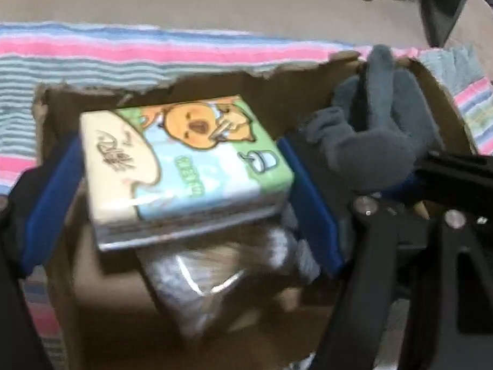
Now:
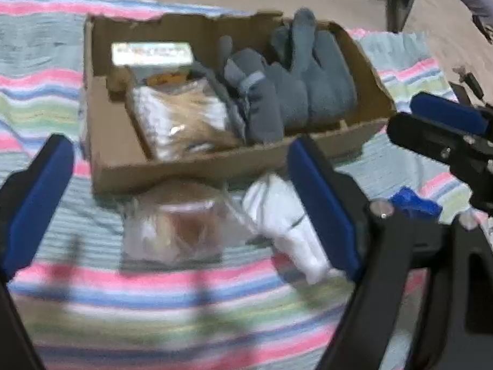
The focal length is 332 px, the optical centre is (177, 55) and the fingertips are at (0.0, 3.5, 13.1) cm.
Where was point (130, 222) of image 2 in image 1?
out of view
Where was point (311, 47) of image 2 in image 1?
[394, 100]
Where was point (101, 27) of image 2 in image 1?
[64, 103]
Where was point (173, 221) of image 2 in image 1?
out of view
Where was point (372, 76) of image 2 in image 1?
[460, 125]
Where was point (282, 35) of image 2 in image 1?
[349, 87]
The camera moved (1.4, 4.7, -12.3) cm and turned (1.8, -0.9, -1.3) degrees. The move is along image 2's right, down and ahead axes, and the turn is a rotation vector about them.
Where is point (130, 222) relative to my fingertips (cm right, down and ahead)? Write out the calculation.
In image 1: out of view, so can't triangulate
Depth ≈ 18.0 cm
Right of the camera ≈ -2.9 cm
Down from the camera ≈ 10.1 cm
Offset = (right, down, depth) − fingertips = (-2.9, 10.1, 18.0) − (0.0, 3.5, 13.1) = (-2.9, 6.6, 4.9) cm
Would the fingertips close on that exact spot? no
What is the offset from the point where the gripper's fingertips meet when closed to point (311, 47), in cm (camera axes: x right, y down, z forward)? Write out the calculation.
In image 1: (394, 100)
Lens distortion: too large to triangulate
Depth ≈ 30.2 cm
Right of the camera ≈ 12.9 cm
Down from the camera ≈ -0.8 cm
Offset = (right, down, depth) − fingertips = (12.9, -0.8, 30.2) − (0.0, 3.5, 13.1) = (12.9, -4.3, 17.1) cm
Would the fingertips close on that exact spot? no
